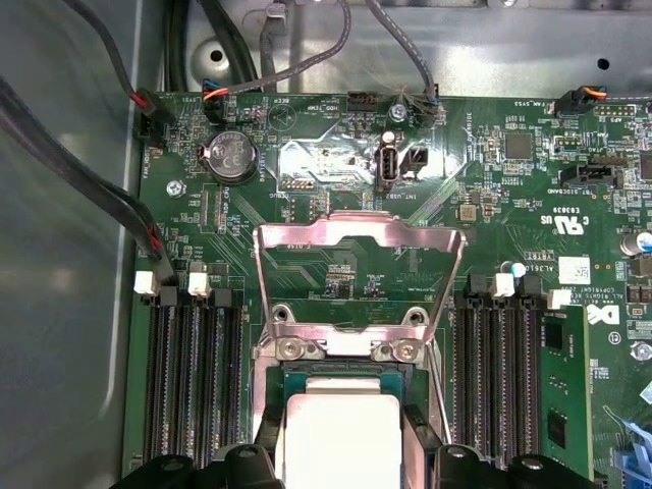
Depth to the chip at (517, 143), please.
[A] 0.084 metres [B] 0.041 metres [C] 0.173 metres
[C]
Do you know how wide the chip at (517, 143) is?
0.011 metres
